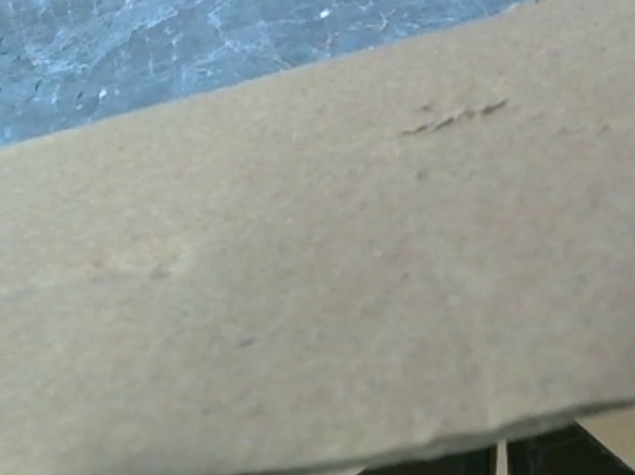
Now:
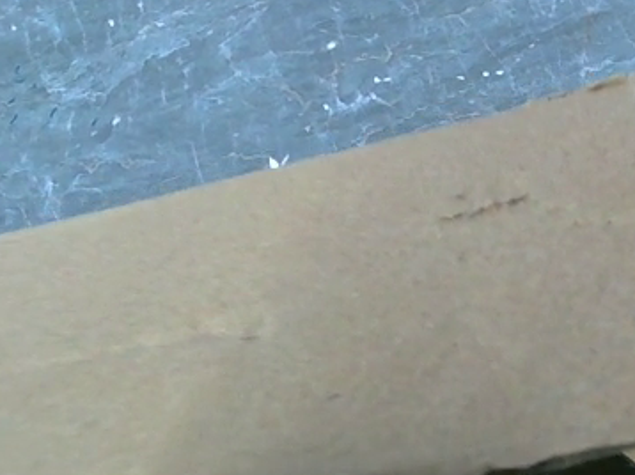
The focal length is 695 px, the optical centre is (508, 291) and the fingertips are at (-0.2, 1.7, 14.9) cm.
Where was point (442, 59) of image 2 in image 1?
[439, 27]
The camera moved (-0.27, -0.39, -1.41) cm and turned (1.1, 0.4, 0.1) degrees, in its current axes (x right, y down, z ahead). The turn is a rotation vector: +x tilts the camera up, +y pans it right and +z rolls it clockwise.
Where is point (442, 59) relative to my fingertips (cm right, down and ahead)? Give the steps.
In image 1: (439, 27)
Lens distortion: small
With the camera's turn undone = (439, 27) rotated by (-1.1, -0.4, -0.1) degrees = (434, 42)
Disparity in y = 42 - 59 = -17 px
Pixels from centre = 42 - 291 = -249 px
Depth = (focal length · move down - pixels from centre · move ahead) / disparity = (695 · (-0.39) - (-249) · (-1.41)) / (-17) = (-271.05 - 351.09) / (-17) = -622.14 / (-17) = 36.6 cm
Right of the camera = (x - centre x) · depth / focal length = (442 - 508) · 36.6 / 695 = -3.5 cm
Down from the camera = (y - centre y) · depth / focal length = (59 - 291) · 36.6 / 695 = -12.2 cm
From the fingertips = (right, down, depth) - fingertips = (-3.5, -12.2, 36.6) - (-0.2, 1.7, 14.9) = (-3.3, -13.9, 21.7) cm
Would closing now pinch that exact spot? no
